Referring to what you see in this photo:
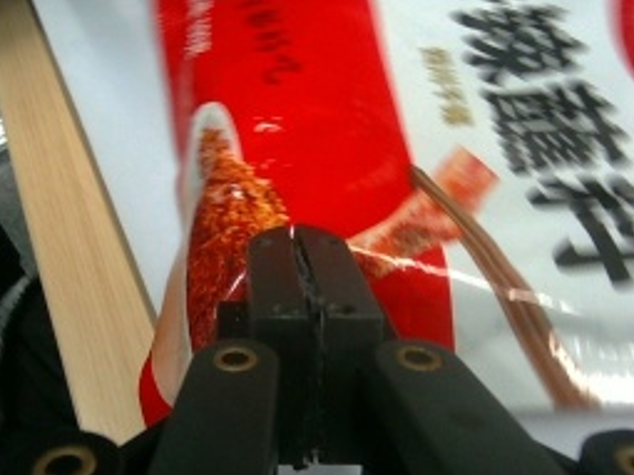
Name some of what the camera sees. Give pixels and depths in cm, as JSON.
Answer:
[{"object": "red seasoning packet", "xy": [413, 155], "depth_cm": 13.8}]

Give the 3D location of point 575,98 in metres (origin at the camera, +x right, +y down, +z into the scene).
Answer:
(0.064, -0.035, 0.146)

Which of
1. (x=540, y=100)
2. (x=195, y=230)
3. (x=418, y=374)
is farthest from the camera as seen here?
(x=540, y=100)

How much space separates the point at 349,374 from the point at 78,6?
186 mm

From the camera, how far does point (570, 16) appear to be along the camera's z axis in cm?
15.9

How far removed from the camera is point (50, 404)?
21.3 cm

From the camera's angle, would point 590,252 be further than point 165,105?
No

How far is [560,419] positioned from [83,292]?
12.0 centimetres

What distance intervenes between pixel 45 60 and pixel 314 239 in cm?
15.1

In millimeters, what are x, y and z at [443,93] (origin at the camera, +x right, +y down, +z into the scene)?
(33, -39, 150)

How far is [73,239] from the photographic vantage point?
0.156 meters

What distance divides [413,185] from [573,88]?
0.189ft

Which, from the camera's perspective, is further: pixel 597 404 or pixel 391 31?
pixel 391 31

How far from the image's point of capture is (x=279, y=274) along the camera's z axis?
0.085 metres

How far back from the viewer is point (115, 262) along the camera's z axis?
0.150 m

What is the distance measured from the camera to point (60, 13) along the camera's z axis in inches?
7.64

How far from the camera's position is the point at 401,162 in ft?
0.428

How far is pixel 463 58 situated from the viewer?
15.5cm
